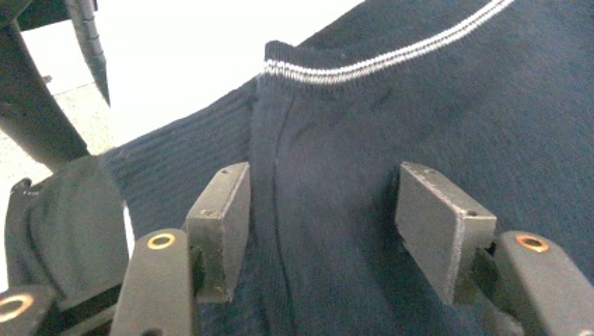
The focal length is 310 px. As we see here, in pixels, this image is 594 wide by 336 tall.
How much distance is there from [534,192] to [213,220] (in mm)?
124

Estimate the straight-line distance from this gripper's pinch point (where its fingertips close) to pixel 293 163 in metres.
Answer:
0.016

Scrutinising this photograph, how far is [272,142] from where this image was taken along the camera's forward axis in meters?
0.126

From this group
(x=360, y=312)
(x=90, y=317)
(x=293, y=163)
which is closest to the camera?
(x=90, y=317)

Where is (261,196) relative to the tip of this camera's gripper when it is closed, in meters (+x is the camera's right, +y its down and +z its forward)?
(-0.022, 0.002, 0.000)

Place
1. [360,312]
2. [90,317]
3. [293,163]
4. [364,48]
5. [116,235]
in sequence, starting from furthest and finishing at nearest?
[116,235] → [364,48] → [293,163] → [360,312] → [90,317]

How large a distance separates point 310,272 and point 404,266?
0.033 m

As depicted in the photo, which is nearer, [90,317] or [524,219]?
[90,317]

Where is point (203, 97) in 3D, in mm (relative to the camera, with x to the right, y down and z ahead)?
(-48, -38, 160)

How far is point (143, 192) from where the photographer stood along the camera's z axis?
0.379ft

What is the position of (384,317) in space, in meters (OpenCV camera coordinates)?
(0.028, 0.047, 0.095)

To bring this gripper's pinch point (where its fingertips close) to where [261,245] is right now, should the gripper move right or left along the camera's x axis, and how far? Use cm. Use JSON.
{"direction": "left", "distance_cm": 2.1}

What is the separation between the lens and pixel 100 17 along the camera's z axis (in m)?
0.186

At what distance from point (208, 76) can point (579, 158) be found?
0.178m

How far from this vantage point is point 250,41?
0.575 feet

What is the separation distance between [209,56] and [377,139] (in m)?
0.106

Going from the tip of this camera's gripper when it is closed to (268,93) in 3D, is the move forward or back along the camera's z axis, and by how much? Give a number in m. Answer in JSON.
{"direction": "forward", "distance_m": 0.030}

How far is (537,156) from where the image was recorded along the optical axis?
0.420ft

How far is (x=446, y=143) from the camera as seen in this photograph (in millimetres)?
130

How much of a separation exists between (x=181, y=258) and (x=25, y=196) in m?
0.266

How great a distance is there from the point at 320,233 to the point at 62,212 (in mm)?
223

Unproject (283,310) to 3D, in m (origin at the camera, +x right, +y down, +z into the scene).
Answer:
(-0.004, 0.043, 0.093)

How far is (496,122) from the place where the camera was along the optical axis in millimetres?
136

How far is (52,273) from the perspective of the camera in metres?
0.207

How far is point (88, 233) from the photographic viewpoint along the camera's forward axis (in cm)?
21.8

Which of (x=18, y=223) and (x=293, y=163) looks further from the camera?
(x=18, y=223)
